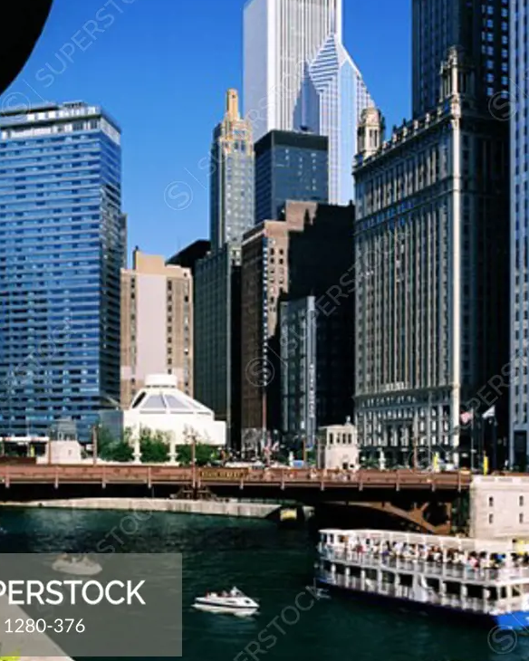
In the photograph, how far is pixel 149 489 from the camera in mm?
77897

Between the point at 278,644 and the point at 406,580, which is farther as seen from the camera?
the point at 406,580

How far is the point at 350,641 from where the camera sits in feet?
167

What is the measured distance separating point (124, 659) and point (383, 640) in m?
13.0

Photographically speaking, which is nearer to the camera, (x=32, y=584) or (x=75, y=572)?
(x=32, y=584)

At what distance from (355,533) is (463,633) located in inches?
572

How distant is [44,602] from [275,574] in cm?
1985

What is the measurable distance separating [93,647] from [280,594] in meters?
18.0

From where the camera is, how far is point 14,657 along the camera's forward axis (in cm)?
1515

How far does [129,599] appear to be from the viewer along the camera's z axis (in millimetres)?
61926

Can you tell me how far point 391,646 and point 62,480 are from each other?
32189 mm

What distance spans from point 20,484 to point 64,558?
328 inches

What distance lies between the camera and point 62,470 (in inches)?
3084

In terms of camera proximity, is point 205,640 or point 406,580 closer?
point 205,640

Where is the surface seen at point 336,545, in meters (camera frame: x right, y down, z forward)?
(4.26, 12.75, 66.14)

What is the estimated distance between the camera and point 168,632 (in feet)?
175

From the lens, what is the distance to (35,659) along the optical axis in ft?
57.6

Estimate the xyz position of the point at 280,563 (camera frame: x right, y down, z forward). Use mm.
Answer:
(1092, 16230, 77576)

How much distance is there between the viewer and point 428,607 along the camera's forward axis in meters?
59.8

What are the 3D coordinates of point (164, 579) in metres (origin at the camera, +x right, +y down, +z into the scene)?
(-6.31, 15.66, 70.04)

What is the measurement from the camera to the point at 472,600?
188 ft
